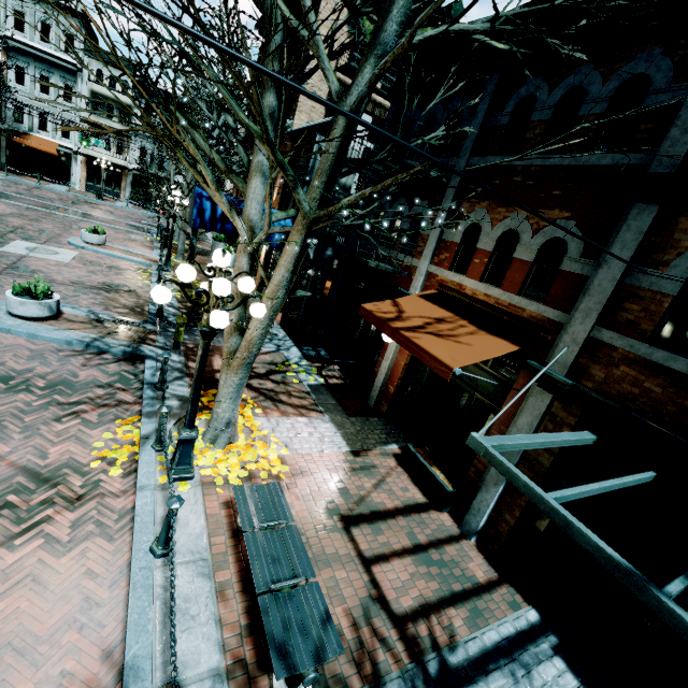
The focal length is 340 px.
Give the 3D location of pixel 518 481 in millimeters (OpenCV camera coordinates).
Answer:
(1576, 1237, 3104)

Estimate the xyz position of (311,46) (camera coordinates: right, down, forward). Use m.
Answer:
(-0.37, -3.35, 3.88)

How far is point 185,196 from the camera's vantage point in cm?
1773

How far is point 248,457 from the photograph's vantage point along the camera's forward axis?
6.44m

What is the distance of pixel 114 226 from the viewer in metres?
23.1

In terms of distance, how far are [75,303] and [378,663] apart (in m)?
11.9

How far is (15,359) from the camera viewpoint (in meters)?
7.24

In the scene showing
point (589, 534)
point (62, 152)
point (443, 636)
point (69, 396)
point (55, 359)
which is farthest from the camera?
point (62, 152)

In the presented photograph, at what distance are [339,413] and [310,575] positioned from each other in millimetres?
4986

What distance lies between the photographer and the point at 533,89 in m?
6.73

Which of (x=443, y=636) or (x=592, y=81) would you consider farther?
(x=592, y=81)

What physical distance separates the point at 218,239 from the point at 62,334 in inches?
674

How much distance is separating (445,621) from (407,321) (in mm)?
4724

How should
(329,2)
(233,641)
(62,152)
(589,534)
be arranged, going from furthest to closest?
(62,152) → (329,2) → (233,641) → (589,534)

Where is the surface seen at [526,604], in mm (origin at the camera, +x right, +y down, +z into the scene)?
(2837, 4058, 5355)

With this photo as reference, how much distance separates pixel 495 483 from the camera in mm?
5922

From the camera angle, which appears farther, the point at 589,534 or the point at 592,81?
the point at 592,81

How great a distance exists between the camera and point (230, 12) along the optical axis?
37.0ft

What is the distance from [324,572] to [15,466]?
474cm

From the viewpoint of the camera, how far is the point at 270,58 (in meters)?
5.03

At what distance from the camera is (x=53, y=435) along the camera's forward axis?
573 cm

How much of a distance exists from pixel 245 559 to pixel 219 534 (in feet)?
1.74

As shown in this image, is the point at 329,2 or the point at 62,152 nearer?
the point at 329,2
